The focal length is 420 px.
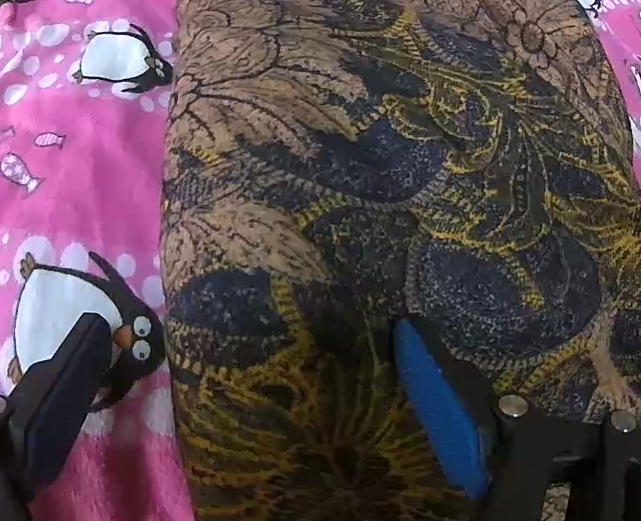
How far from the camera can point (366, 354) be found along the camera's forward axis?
0.112 meters

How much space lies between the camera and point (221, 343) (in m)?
0.097

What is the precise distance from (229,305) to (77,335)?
0.042 metres

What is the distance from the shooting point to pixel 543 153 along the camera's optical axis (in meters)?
0.151

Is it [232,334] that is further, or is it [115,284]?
[115,284]

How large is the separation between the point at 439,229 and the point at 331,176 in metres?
0.039

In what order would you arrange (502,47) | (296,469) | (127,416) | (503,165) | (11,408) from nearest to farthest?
(11,408) → (296,469) → (127,416) → (503,165) → (502,47)

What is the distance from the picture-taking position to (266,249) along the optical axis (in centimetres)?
10.6

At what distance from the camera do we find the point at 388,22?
167mm

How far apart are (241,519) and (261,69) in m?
0.136

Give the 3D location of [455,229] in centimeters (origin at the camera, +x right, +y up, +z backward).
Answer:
(4.5, 0.9, -13.4)

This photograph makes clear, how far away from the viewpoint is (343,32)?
0.157 m

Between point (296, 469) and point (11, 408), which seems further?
point (296, 469)

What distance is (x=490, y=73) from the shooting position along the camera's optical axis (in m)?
0.162

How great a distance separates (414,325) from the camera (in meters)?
0.113

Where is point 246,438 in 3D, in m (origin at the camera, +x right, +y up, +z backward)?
(-0.015, -0.041, -0.089)

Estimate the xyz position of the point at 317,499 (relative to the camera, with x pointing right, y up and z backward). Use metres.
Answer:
(0.001, -0.056, -0.088)

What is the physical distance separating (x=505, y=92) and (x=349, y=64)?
0.069 m

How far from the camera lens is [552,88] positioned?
16.2 cm

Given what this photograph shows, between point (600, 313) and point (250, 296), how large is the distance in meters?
0.135

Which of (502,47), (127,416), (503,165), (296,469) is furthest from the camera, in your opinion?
(502,47)

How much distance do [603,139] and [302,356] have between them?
15.6cm

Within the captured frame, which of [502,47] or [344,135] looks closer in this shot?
[344,135]
